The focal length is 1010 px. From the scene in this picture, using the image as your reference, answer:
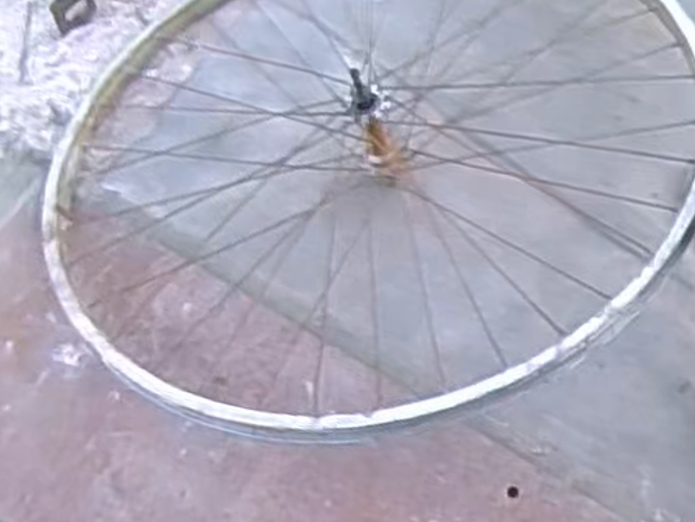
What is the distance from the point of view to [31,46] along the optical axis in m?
1.06

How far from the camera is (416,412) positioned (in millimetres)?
715

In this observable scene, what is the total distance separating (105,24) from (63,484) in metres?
0.47

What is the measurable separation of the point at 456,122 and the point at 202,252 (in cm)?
25.7

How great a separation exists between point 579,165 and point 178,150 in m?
0.37

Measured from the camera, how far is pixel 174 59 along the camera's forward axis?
1.03 meters

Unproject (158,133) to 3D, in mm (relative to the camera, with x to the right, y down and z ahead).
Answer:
(-177, -122, 1013)

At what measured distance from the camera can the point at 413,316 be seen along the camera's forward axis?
83.8cm

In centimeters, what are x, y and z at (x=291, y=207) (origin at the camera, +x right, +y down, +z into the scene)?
(-4.8, -4.8, 94.1)

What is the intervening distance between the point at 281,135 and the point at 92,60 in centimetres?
23.5

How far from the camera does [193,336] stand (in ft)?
2.86

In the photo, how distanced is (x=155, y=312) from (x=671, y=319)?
1.461 ft

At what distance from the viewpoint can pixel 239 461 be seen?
84.4cm

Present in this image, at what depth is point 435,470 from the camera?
32.38 inches

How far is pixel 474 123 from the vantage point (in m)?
0.93

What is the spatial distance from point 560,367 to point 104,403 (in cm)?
38.9

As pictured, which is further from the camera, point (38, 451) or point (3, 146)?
point (3, 146)

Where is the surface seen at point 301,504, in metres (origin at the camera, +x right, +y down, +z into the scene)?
(-0.036, 0.198, 0.831)

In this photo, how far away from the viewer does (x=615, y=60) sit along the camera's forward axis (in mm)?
955
